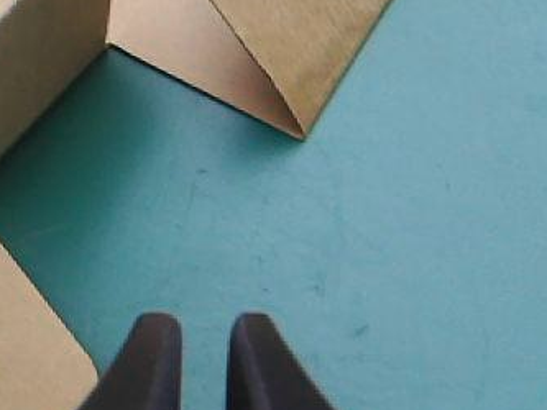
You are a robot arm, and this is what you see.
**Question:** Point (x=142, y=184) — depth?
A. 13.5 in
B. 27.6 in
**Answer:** A

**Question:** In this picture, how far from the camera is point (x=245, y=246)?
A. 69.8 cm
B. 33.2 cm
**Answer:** B

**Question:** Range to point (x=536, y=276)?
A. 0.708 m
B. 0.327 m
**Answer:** B

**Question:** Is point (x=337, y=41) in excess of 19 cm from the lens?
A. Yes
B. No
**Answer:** A

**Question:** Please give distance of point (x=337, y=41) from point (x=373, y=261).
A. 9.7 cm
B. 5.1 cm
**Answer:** A

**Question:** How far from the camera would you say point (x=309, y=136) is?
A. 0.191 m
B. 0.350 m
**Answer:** B

